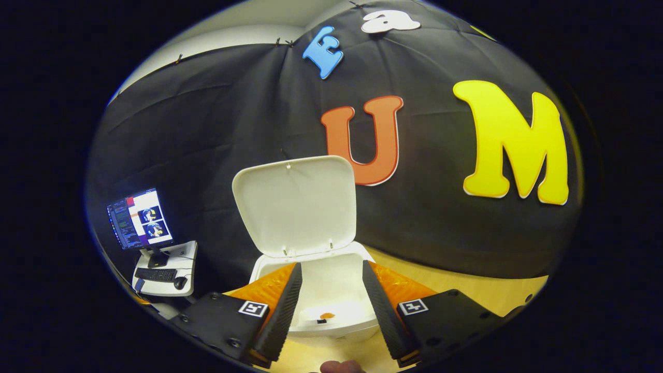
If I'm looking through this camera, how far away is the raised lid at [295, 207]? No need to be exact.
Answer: roughly 26cm
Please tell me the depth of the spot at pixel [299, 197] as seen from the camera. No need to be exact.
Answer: roughly 25cm
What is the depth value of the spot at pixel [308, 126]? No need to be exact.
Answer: roughly 64cm
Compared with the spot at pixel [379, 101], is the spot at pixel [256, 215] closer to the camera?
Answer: yes
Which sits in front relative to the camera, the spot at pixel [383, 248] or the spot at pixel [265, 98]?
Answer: the spot at pixel [383, 248]
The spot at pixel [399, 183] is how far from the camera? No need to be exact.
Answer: roughly 41cm
